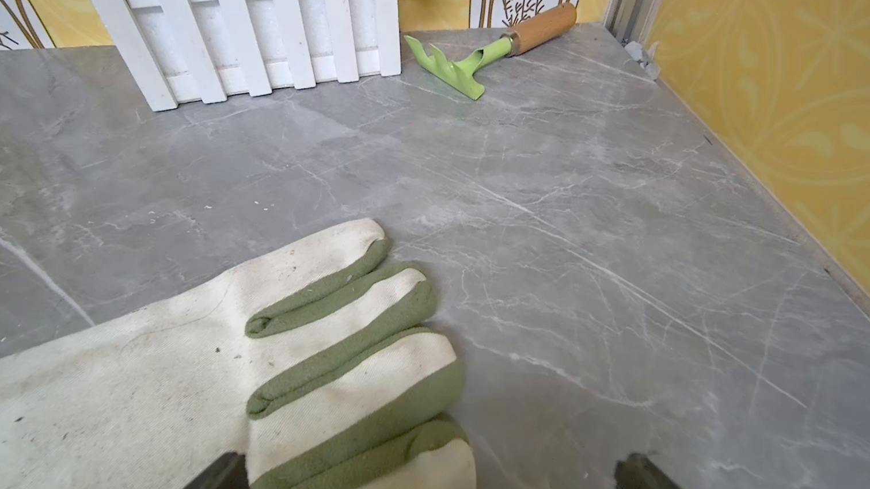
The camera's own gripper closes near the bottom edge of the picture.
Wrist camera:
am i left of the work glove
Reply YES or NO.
NO.
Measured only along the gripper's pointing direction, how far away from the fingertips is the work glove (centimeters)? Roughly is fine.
7 centimeters.
